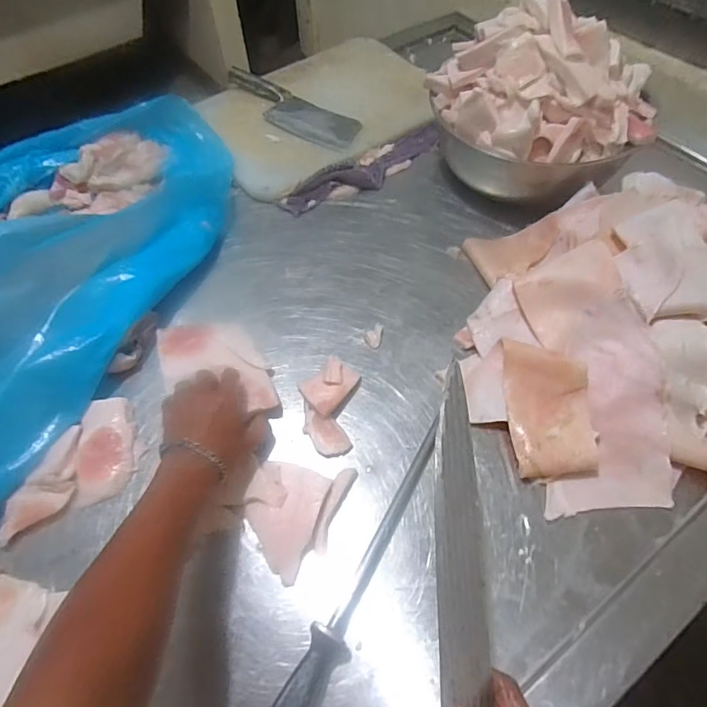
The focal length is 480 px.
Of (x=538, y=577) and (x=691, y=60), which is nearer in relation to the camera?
(x=538, y=577)

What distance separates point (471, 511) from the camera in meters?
0.393

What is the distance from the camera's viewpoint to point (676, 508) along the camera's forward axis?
508 mm

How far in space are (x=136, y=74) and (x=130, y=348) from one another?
197.9cm

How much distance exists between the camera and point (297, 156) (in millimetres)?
817

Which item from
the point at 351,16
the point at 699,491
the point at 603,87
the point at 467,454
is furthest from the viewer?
the point at 351,16

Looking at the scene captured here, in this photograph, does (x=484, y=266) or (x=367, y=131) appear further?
(x=367, y=131)

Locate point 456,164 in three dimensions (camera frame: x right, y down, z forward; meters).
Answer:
(0.162, -0.296, 0.751)

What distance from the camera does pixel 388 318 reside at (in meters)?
0.652

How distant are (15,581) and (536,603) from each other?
0.507 metres

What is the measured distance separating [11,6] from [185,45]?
25.27 inches

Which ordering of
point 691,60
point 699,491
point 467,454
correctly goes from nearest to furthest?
point 467,454, point 699,491, point 691,60

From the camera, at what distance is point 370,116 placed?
86.1 cm

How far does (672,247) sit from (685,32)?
37.75 inches

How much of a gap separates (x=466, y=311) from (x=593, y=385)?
18.8 centimetres

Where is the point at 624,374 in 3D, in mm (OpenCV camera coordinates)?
(307, 23, 543)

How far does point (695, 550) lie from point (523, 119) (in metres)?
0.553

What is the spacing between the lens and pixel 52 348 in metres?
0.553

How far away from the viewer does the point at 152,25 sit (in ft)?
6.380

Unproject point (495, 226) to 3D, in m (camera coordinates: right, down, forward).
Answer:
(0.224, -0.201, 0.759)

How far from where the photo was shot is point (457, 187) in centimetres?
81.4

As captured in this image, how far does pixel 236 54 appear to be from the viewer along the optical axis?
196.7cm

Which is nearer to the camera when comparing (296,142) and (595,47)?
(595,47)
